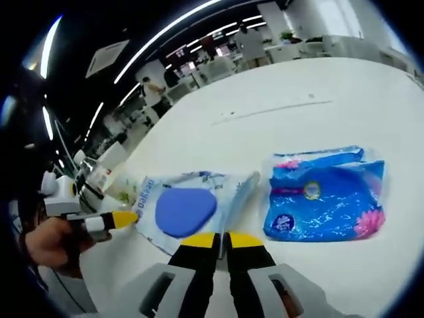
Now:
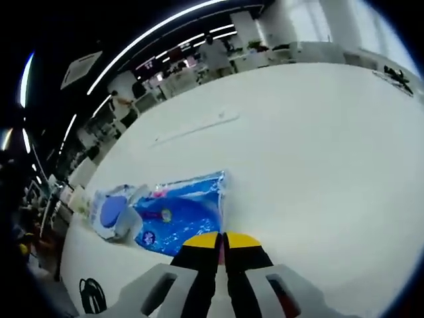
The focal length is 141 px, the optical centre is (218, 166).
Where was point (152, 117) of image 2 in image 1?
[202, 97]
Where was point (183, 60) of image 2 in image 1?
[216, 49]
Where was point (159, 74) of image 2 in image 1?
[191, 63]
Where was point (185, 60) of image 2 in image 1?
[217, 49]
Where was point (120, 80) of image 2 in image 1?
[148, 69]
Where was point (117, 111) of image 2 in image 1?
[148, 98]
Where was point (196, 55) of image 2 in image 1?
[230, 44]
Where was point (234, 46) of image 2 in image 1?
[263, 38]
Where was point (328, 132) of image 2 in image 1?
[403, 127]
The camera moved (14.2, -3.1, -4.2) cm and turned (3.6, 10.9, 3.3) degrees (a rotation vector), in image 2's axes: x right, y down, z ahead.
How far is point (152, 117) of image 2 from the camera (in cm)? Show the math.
Same point in image 1: (202, 97)
Lens distortion: too large to triangulate
Depth ≈ 67.3 cm
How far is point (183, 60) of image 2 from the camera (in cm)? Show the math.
Same point in image 1: (216, 49)
Lens distortion: too large to triangulate
Depth ≈ 233.6 cm
